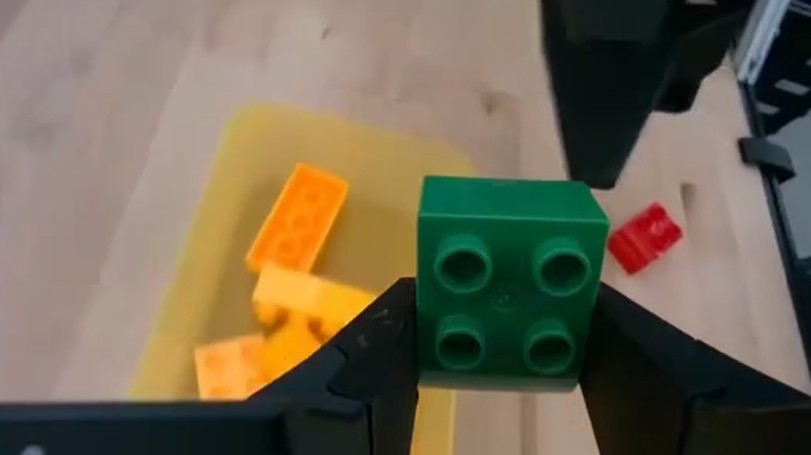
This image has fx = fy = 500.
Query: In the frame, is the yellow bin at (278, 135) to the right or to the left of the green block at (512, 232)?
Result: left
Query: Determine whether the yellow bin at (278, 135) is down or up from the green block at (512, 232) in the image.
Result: up
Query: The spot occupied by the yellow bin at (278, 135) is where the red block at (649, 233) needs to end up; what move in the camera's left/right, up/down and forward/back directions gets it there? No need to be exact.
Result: left: 0.23 metres / up: 0.05 metres / back: 0.08 metres
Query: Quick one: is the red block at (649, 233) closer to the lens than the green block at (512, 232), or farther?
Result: farther
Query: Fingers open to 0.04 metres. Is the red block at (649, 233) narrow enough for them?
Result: yes
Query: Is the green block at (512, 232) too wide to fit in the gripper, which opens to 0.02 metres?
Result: yes
